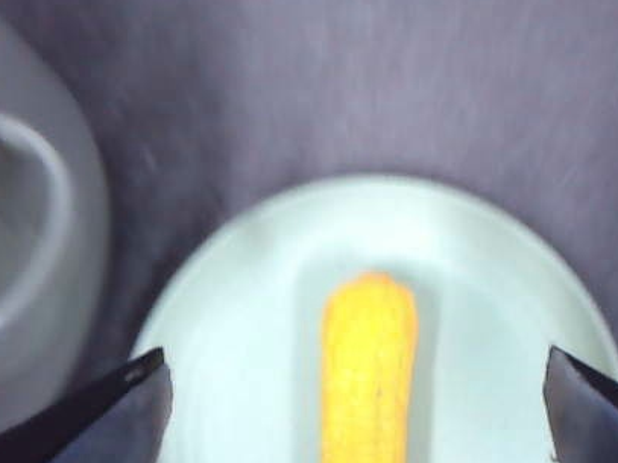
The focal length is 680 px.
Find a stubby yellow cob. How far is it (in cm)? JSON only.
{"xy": [371, 311], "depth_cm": 26.6}
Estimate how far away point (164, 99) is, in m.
0.350
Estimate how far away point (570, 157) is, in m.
0.326
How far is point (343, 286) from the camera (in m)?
0.277
